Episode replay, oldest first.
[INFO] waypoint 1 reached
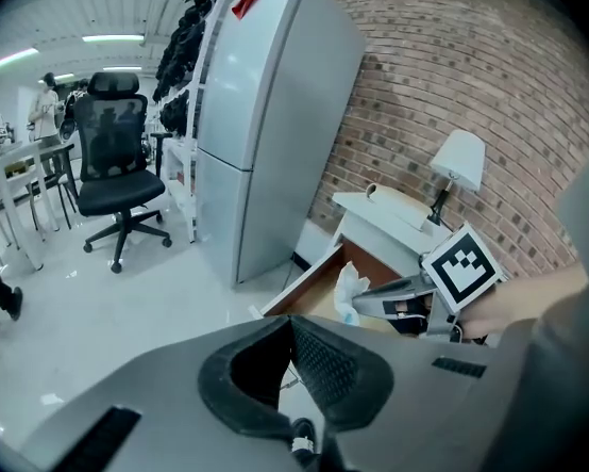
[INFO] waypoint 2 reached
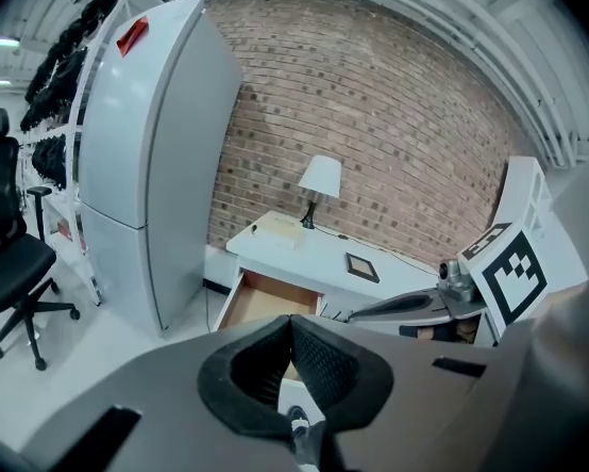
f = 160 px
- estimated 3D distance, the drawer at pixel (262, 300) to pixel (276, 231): 279 mm
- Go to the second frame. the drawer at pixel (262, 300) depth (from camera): 584 mm
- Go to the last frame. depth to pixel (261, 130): 847 mm
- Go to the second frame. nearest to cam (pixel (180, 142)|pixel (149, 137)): Pixel (149, 137)
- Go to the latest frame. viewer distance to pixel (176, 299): 787 mm
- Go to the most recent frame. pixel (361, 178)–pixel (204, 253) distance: 1154 mm
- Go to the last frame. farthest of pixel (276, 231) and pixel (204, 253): Pixel (204, 253)
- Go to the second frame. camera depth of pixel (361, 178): 908 mm
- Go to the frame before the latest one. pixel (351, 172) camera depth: 867 mm
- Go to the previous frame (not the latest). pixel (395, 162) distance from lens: 700 mm
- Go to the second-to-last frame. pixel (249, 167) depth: 542 mm
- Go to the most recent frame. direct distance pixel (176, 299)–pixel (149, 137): 864 mm
